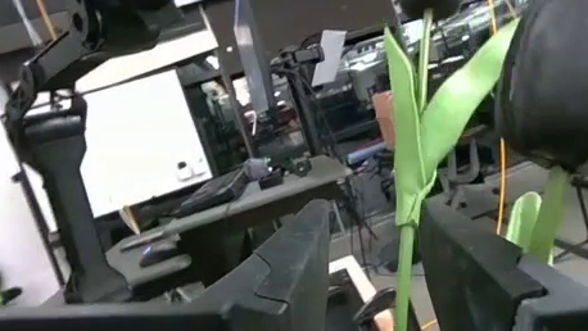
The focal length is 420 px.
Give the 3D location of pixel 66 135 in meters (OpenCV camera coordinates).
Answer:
(-0.281, -0.038, 0.550)

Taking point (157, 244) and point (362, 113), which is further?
point (362, 113)

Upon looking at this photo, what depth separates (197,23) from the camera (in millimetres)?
3462

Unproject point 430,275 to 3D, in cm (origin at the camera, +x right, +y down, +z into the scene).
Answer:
(3.1, 2.5, 9.3)

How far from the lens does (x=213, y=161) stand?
3288 mm

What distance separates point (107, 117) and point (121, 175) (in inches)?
16.53

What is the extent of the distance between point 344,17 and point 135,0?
3358 mm

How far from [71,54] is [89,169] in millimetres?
2895

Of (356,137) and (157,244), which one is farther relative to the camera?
(356,137)

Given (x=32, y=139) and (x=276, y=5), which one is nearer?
(x=32, y=139)

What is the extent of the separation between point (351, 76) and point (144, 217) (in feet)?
6.670

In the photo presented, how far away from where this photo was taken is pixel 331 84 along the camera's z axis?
367.2 cm

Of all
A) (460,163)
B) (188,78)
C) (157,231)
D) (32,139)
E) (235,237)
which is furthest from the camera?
(188,78)

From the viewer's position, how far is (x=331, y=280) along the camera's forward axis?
707mm

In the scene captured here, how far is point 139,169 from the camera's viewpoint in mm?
3135

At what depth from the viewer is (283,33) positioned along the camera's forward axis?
3492 millimetres

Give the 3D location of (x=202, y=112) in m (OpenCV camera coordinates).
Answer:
(-0.718, -0.428, 3.400)

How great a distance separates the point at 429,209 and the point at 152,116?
10.582ft

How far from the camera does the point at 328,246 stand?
94 millimetres

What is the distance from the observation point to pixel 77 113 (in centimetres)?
55.4

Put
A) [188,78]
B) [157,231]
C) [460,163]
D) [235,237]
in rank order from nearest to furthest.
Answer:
1. [235,237]
2. [157,231]
3. [460,163]
4. [188,78]

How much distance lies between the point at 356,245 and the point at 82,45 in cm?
289.9

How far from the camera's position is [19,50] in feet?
10.963
